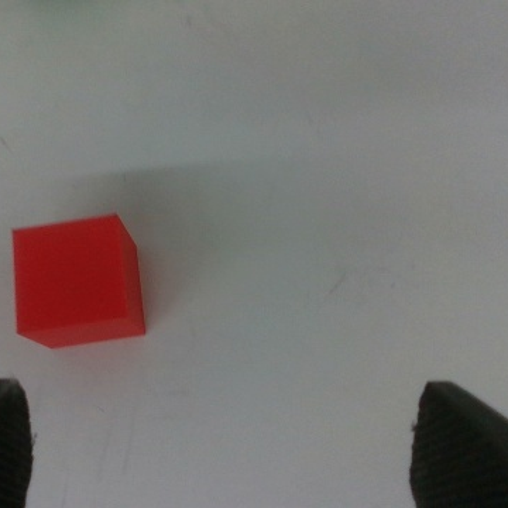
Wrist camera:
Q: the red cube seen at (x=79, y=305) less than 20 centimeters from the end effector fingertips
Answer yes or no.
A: Yes
